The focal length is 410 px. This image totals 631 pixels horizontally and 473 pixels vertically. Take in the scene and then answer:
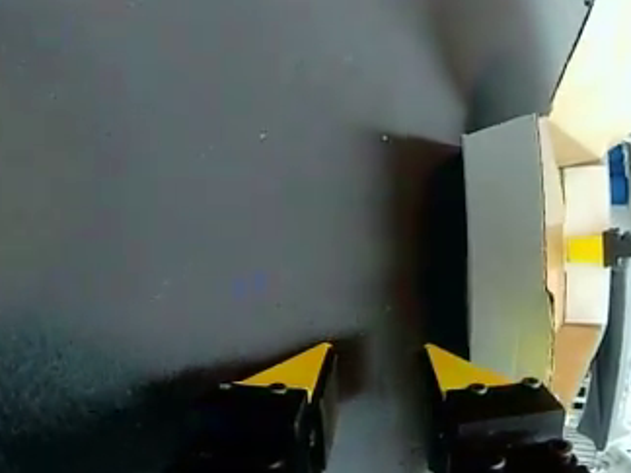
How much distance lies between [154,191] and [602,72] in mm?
188

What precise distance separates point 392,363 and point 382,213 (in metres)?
0.050

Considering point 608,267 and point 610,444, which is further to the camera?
point 610,444

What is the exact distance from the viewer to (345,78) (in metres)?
0.114

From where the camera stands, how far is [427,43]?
14.6 centimetres

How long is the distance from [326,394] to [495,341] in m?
0.069

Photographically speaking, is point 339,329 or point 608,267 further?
point 608,267

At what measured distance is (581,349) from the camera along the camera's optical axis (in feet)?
0.811

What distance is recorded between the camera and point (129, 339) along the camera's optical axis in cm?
7.3

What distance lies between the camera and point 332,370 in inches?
3.92

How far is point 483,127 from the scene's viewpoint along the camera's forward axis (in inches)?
7.09

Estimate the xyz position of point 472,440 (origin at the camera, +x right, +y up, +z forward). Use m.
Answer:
(0.029, -0.041, 0.070)

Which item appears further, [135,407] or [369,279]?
[369,279]

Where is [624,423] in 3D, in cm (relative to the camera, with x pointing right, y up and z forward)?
(141.2, -95.7, 140.7)

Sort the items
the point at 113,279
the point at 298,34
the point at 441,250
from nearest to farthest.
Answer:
the point at 113,279 → the point at 298,34 → the point at 441,250

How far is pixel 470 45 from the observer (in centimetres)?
17.3

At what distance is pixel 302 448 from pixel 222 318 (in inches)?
1.28

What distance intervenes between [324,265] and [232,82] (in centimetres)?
5.2

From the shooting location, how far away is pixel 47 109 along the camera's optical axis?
0.060 meters

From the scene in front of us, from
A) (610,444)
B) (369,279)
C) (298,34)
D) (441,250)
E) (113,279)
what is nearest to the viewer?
(113,279)

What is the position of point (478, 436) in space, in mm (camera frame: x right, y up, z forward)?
(30, -41, 70)

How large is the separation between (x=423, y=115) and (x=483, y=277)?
0.062 m

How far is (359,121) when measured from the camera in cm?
11.8
